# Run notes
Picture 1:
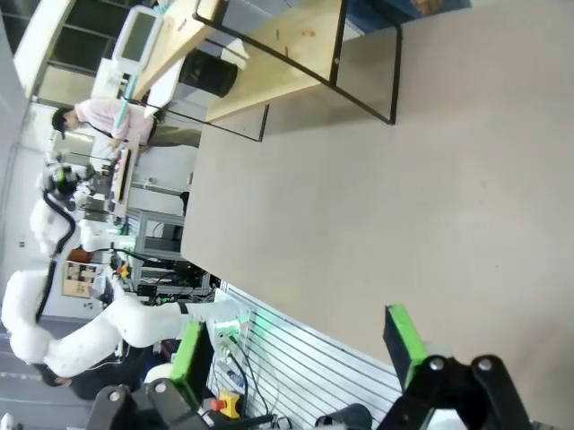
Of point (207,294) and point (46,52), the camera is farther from point (46,52).
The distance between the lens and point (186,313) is 3.0 feet.
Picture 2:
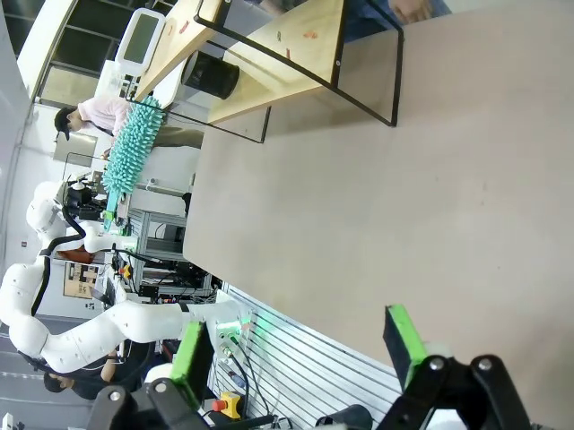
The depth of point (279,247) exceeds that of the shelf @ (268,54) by 1.2 feet.
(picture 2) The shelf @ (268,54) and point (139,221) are 7.4 feet apart.
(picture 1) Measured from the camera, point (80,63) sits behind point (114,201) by 5.8 feet.
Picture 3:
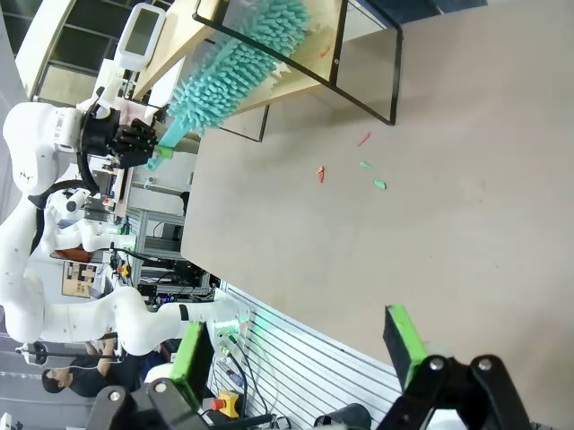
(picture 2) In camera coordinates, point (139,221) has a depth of 7.5 feet.
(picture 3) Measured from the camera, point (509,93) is 1.1 feet away.
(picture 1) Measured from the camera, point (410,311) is 1.4 feet away.
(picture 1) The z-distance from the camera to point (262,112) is 2.7 feet.
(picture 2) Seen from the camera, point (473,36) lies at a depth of 1.3 feet.
